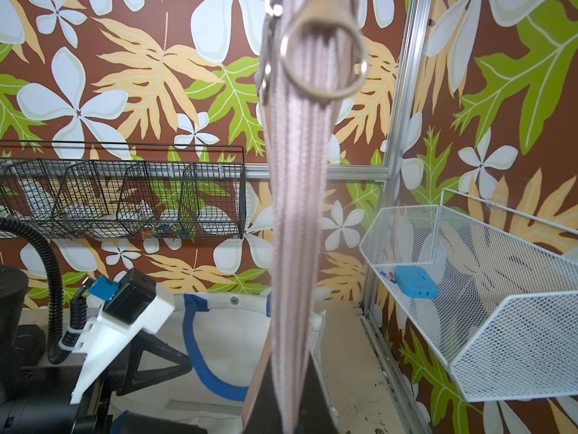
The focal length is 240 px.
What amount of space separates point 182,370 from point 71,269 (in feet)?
2.004

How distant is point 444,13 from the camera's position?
0.452 m

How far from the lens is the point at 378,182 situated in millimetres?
653

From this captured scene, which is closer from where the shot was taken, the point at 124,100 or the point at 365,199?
the point at 124,100

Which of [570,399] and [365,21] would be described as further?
[365,21]

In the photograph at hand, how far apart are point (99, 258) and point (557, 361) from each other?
882 mm

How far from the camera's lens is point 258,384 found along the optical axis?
0.175 metres

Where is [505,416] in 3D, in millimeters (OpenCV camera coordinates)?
(296, 254, 335)

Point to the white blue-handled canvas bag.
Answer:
(229, 333)

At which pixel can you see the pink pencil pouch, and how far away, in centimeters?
[298,188], 4.8 centimeters

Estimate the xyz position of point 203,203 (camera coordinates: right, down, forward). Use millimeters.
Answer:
(-223, -33, 628)

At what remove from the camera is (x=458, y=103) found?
1.360 feet

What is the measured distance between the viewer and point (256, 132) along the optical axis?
0.574m

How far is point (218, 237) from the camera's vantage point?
0.671 m

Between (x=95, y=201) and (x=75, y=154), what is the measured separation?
11.0cm

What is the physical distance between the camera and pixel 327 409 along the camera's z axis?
0.210ft

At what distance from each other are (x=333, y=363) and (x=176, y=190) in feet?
1.787

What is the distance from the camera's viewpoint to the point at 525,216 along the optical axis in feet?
0.982

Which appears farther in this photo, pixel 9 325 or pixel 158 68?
pixel 158 68
